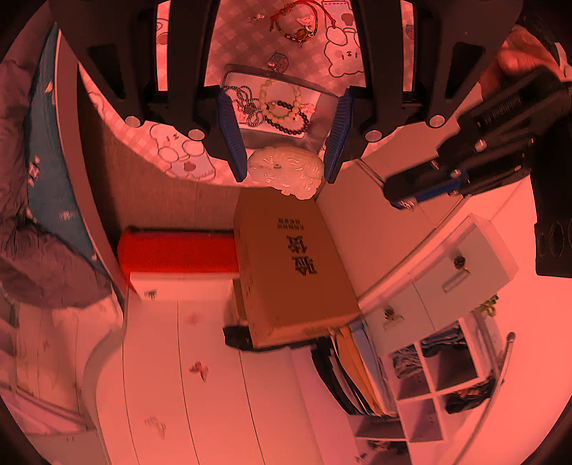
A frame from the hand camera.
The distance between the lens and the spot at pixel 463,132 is 72 mm.
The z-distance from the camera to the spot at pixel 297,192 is 136 mm.
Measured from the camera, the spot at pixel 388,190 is 131 mm away.
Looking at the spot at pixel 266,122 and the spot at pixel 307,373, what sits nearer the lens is the spot at pixel 266,122.
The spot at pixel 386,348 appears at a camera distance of 884 mm.
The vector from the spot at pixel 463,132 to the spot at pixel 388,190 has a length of 65 mm.
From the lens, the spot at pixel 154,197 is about 1129 mm away.
